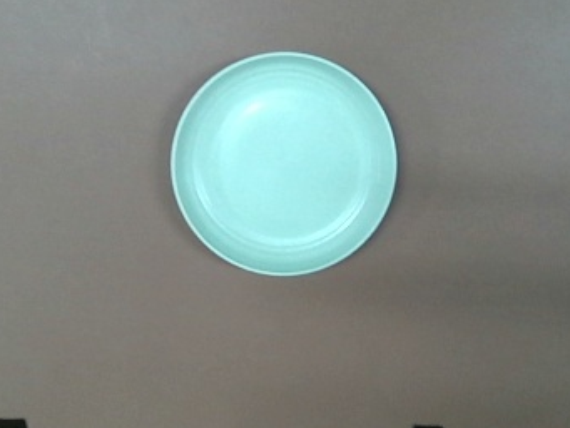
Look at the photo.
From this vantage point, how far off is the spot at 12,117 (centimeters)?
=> 58.8 centimeters
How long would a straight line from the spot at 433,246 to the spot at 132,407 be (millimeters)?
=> 337 millimeters
